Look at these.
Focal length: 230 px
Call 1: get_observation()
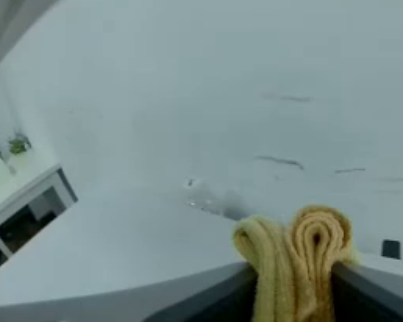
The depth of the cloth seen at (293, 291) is 82 millimetres.
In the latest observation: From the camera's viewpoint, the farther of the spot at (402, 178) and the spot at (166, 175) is the spot at (166, 175).
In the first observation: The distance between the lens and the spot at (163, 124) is 461 millimetres.
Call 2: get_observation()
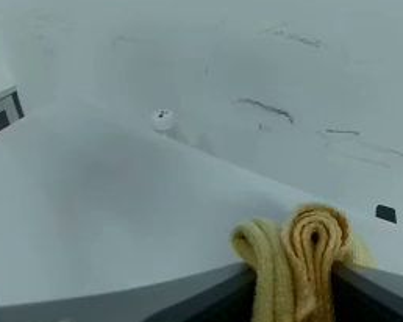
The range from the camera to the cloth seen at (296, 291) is 81 millimetres.
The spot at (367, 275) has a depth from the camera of 72 millimetres.
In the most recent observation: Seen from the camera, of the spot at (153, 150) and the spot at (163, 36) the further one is the spot at (163, 36).
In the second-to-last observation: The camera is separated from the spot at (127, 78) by 476 millimetres.
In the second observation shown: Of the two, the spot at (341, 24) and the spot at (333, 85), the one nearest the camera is the spot at (341, 24).
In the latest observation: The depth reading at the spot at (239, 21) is 257 millimetres.
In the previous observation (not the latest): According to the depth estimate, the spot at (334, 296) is 78 millimetres from the camera.
